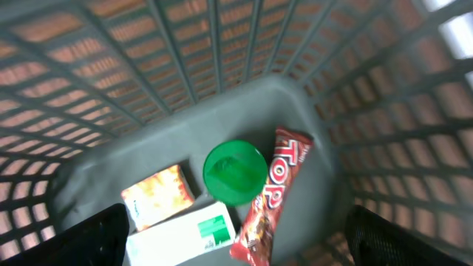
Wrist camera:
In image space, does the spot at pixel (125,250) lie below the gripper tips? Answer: yes
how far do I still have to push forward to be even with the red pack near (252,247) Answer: approximately 5.4 inches
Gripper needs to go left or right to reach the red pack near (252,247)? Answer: right
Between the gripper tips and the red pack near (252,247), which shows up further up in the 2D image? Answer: the gripper tips
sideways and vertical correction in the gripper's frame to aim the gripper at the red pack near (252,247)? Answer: 0.7 inches to the right, 7.5 inches down
